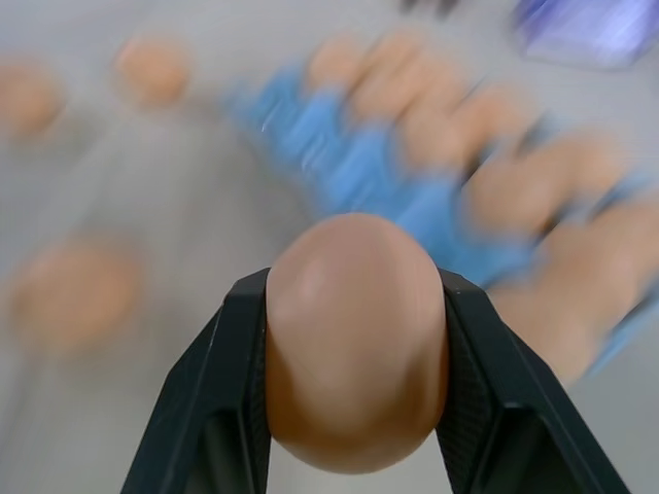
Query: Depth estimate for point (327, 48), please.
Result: 27.2 cm.
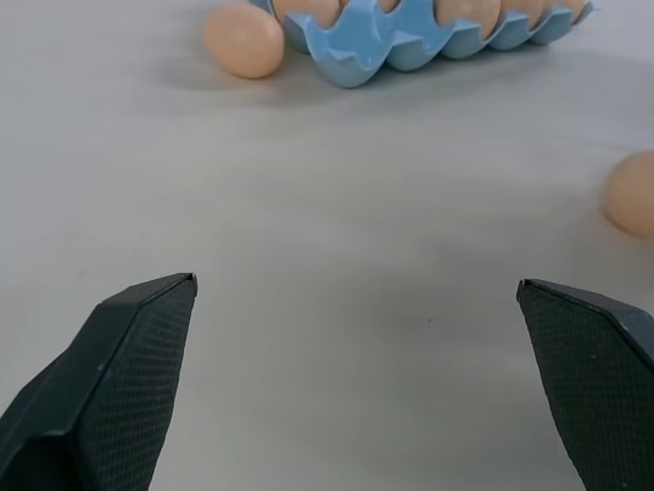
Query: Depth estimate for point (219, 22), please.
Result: 26.8 cm.
